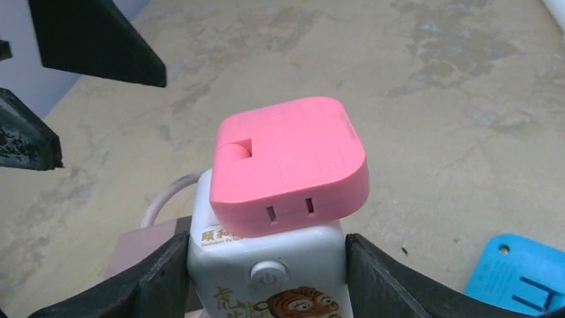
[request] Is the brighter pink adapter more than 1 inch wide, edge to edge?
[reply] Yes.
